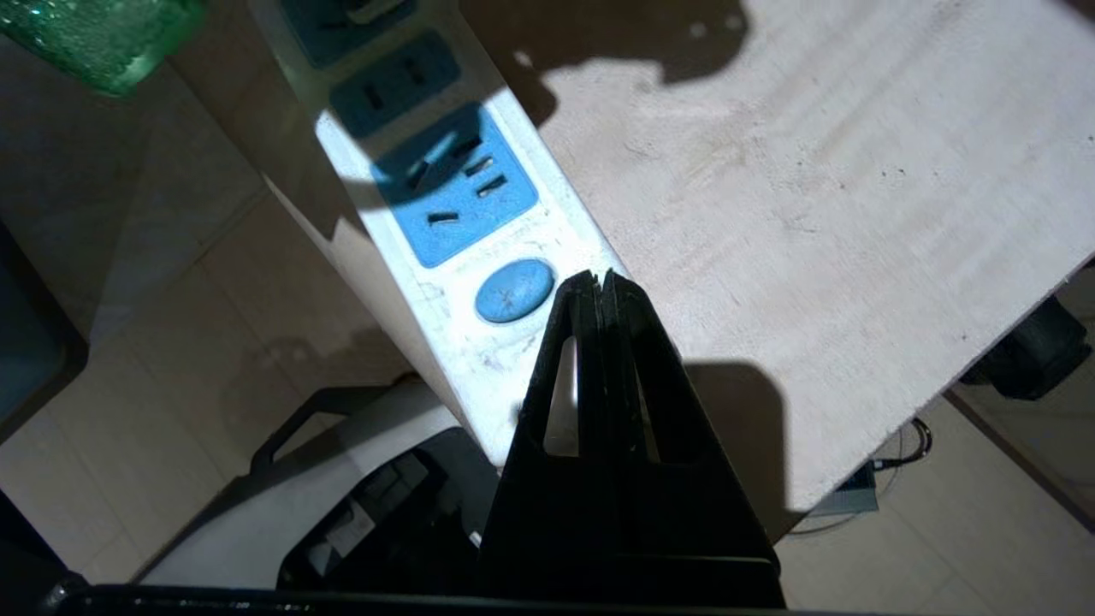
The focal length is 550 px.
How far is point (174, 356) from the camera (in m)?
1.009
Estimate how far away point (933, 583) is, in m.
0.740
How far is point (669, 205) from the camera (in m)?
0.131
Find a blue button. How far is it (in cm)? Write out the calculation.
Pixel: (512, 291)
Opposite edges: (481, 315), (547, 267)
Apparent size = sqrt((547 - 481)**2 + (315 - 267)**2) = 82 px
Real size ~ 1.8 cm
Distance from the camera = focal length * real size / apparent size = 550 * 1.8 / 82 = 12.1 cm
